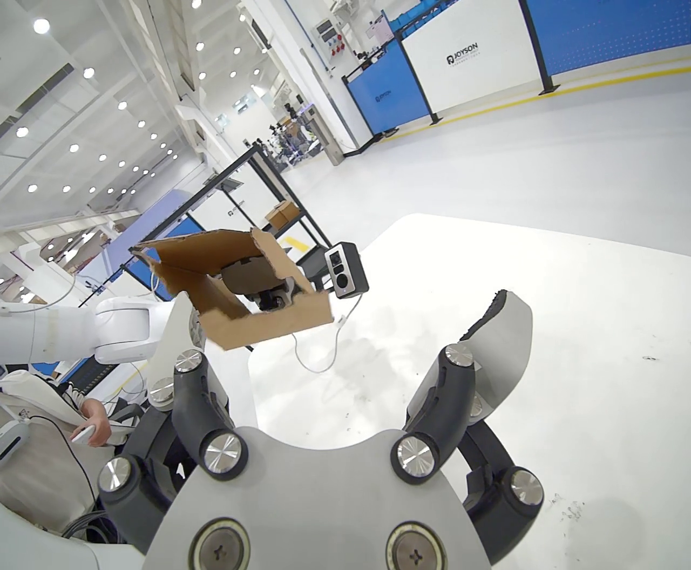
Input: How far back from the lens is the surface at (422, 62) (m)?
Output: 2.865
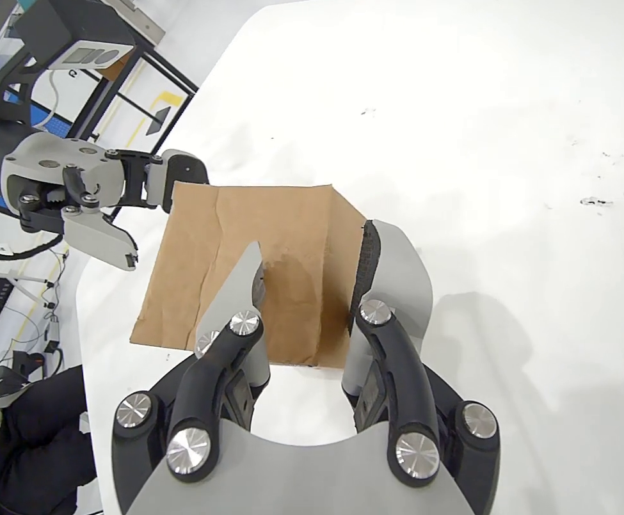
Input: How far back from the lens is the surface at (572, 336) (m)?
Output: 0.134
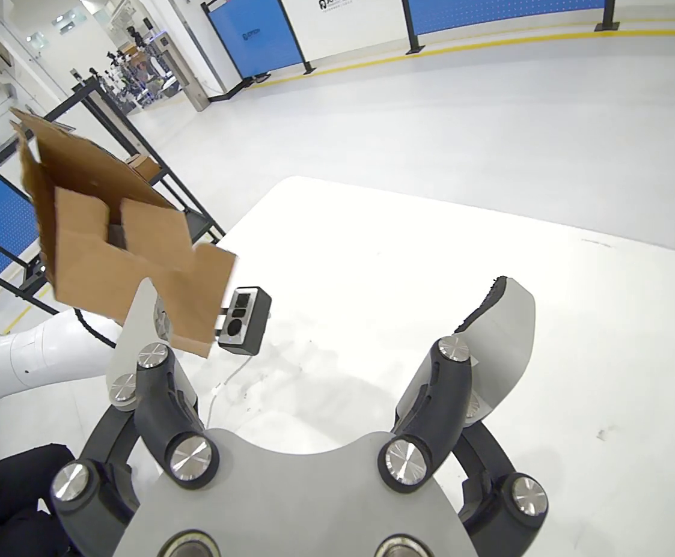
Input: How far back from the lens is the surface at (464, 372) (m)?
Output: 0.081
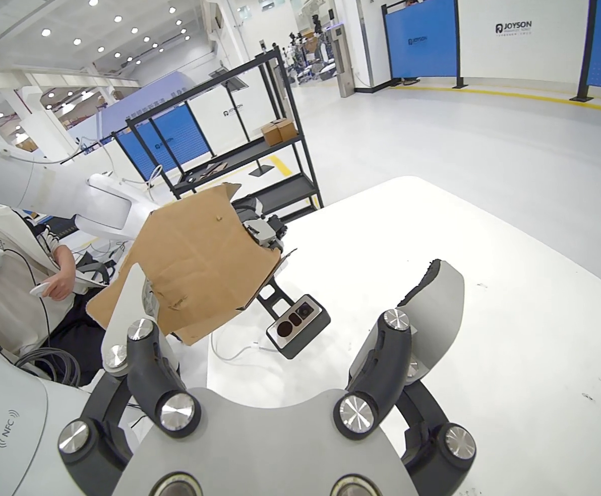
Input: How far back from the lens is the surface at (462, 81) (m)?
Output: 2.992
